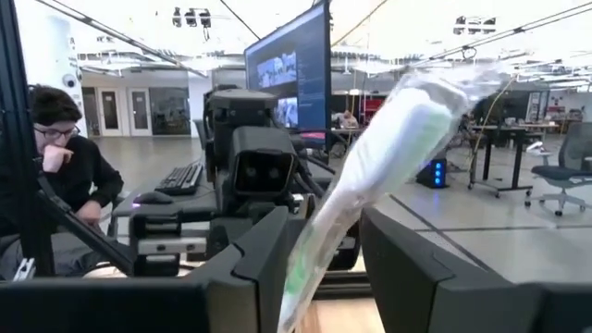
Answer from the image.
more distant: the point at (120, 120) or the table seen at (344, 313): point at (120, 120)
